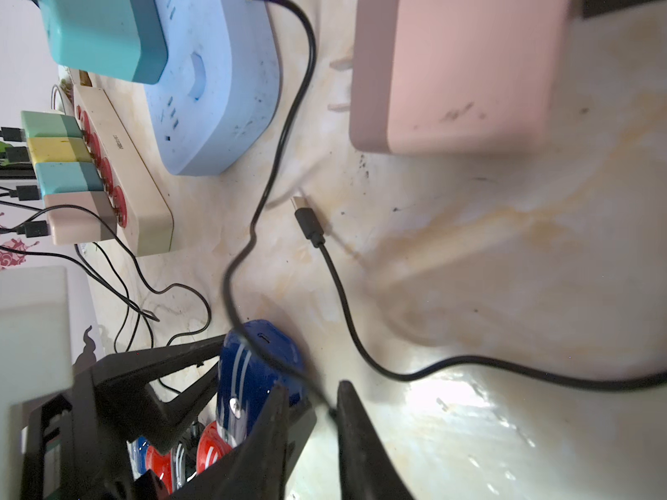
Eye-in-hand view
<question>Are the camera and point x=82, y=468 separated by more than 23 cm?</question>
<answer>No</answer>
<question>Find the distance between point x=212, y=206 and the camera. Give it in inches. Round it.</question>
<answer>8</answer>
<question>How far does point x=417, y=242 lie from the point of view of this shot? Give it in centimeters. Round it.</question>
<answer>11</answer>
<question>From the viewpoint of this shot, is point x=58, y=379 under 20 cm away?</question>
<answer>Yes</answer>
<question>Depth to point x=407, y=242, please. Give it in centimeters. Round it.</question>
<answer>11</answer>
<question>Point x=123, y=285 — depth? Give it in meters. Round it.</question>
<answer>0.38</answer>
